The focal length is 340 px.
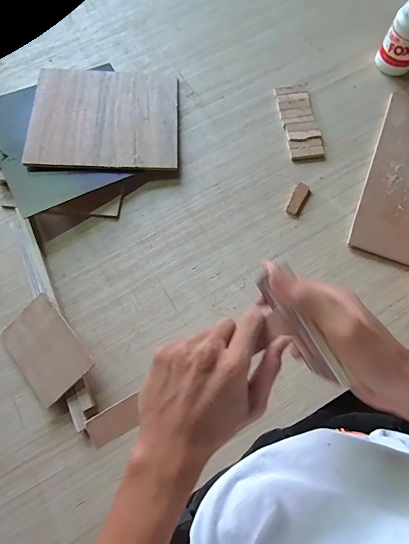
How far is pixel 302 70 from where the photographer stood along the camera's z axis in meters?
0.759

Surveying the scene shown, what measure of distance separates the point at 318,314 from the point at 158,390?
0.141 metres

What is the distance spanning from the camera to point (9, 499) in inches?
19.73

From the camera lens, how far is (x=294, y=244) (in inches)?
24.61

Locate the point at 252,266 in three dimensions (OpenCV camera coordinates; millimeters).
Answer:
(87, -10, 610)

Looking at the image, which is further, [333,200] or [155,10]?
[155,10]

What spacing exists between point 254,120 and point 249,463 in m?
0.643

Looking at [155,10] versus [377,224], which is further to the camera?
[155,10]

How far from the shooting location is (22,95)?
27.31 inches

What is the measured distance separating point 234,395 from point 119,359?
350 mm

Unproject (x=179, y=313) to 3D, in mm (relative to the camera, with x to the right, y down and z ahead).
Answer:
(-44, 74, 595)

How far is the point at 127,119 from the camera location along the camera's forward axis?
69.6cm

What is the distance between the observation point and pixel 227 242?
63.0 centimetres

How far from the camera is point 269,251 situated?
24.42 inches

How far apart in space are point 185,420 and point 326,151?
2.053 ft

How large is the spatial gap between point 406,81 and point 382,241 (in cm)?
39.5

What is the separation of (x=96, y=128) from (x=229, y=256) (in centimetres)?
37.4

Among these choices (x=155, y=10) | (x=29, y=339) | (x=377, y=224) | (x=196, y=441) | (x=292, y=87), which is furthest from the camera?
(x=155, y=10)

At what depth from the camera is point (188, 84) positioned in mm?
750

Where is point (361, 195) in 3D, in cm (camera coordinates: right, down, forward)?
(30.2, -14.7, 64.7)

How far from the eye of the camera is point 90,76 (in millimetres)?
729

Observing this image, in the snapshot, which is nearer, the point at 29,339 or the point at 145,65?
the point at 29,339

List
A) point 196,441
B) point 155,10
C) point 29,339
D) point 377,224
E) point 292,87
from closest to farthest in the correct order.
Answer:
point 196,441, point 29,339, point 377,224, point 292,87, point 155,10
